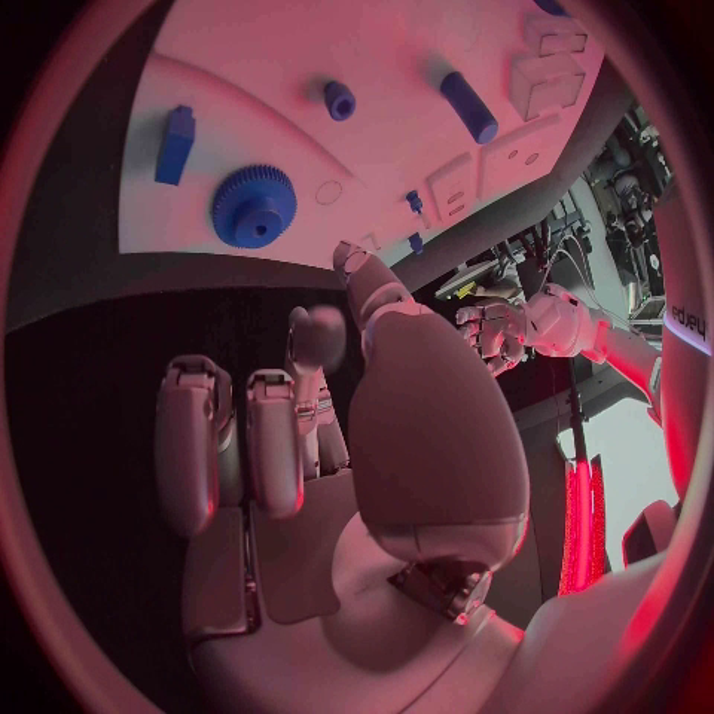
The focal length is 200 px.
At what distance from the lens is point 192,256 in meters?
0.134

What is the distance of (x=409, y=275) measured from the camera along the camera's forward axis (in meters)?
0.503

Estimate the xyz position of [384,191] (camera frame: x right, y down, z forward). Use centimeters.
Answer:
(3.2, -12.9, 16.9)

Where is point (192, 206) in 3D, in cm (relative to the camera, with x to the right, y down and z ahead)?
(-10.4, -7.9, 9.2)

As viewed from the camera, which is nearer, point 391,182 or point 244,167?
point 244,167

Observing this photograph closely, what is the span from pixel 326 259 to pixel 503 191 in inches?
11.25

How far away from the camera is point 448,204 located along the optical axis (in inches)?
8.40

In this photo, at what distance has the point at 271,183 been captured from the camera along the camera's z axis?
0.102 metres

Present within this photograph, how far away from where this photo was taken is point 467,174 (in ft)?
0.533

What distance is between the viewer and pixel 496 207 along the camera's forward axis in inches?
10.88

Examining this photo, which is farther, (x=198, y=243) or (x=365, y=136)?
(x=198, y=243)

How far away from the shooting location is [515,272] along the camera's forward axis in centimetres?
109.6

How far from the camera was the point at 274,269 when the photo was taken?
0.225 metres

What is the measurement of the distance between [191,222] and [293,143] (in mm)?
83

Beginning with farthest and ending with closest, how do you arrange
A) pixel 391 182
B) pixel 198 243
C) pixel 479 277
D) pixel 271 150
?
pixel 479 277
pixel 391 182
pixel 198 243
pixel 271 150

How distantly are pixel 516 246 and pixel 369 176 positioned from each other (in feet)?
4.607

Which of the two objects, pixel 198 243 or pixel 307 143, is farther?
pixel 198 243

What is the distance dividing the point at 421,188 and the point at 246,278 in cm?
21.6

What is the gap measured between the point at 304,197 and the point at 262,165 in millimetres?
46

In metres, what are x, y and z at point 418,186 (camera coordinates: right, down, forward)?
(0.072, -0.145, 0.178)

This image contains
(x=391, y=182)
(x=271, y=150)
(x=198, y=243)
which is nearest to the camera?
(x=271, y=150)

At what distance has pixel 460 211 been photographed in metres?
0.243

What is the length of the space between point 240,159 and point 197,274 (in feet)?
0.381
